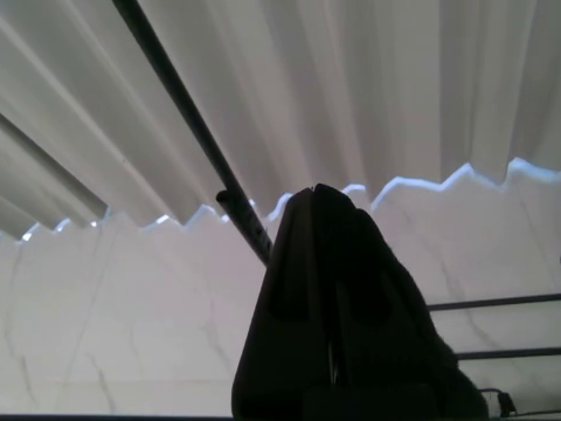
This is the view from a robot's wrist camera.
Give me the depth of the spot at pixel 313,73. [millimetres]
Looks like 1036 mm.
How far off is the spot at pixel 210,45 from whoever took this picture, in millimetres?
The depth is 975 mm.
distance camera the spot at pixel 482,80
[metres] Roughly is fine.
Somewhere near 1.04 m.
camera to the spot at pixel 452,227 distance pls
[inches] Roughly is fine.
It's about 48 in away.
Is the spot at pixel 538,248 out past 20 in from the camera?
yes
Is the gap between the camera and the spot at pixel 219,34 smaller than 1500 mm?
yes
